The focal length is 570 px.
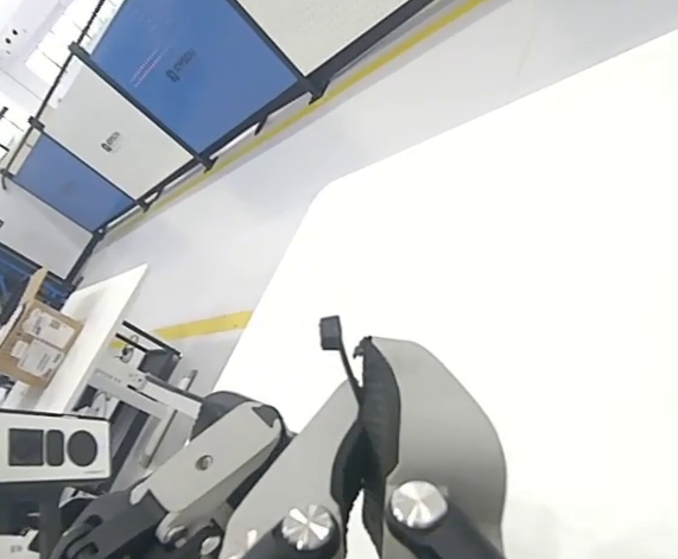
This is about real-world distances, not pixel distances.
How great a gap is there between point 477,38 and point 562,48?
489 millimetres

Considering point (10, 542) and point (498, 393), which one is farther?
point (498, 393)

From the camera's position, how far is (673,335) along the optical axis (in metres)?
0.28

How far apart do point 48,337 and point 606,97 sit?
159.4 centimetres

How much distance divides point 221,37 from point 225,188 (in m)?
0.78

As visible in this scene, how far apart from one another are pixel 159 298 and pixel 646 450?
129.04 inches

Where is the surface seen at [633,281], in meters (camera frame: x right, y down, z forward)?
(0.185, 0.003, 0.326)

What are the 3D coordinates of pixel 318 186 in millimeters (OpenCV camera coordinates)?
(-61, -377, 2502)

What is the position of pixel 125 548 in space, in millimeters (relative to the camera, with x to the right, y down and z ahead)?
(-66, 85, 158)

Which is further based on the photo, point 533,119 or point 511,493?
point 533,119

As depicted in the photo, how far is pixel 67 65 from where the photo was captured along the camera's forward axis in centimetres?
391.7

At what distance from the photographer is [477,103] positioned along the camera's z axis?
76.66 inches

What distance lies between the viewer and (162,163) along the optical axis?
4.28 meters

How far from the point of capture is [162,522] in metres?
0.16

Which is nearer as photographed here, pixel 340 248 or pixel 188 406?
pixel 340 248

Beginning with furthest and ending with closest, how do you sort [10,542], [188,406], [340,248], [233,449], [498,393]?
1. [188,406]
2. [340,248]
3. [498,393]
4. [10,542]
5. [233,449]

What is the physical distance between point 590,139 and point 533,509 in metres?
0.30

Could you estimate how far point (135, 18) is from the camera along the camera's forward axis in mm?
3370

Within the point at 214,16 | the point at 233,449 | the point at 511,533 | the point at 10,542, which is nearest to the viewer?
the point at 233,449

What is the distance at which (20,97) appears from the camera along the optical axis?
16.496 ft

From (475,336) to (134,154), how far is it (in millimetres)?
4330

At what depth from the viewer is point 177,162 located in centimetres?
418.7

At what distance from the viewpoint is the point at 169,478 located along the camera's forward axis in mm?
172
